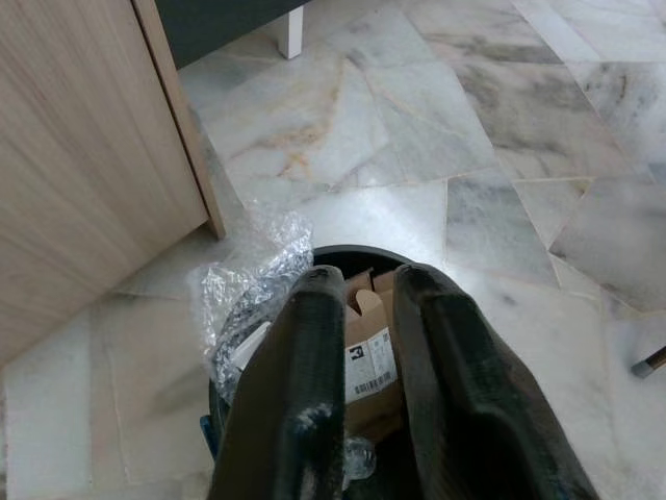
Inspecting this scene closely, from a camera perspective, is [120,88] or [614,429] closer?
[120,88]

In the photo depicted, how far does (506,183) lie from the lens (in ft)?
2.83

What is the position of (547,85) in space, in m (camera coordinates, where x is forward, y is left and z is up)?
(0.979, -0.488, 0.378)

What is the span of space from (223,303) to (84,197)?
197mm

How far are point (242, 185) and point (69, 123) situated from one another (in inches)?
17.78

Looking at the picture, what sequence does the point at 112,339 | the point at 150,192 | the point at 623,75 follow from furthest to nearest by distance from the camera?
the point at 623,75 → the point at 112,339 → the point at 150,192

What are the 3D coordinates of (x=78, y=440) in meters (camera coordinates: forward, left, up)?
(0.625, 0.385, -0.284)

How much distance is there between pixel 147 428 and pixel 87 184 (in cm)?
40.0

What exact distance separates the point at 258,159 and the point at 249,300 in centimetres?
49.9

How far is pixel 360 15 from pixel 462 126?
37.9cm

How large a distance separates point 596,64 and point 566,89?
13.1 centimetres

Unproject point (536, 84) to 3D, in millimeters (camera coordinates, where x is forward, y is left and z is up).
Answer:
(977, -460, 380)

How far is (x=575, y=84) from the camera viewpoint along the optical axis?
98.9cm

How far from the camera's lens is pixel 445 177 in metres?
0.86

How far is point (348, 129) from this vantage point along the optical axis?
0.88 m

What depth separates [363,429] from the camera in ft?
1.74

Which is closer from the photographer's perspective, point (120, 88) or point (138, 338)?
point (120, 88)

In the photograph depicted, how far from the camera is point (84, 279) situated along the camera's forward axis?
551 millimetres

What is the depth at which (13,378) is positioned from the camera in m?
0.65

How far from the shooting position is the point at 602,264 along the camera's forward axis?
2.685ft

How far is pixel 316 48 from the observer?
954 millimetres

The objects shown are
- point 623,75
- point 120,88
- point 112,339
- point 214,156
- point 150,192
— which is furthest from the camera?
point 623,75
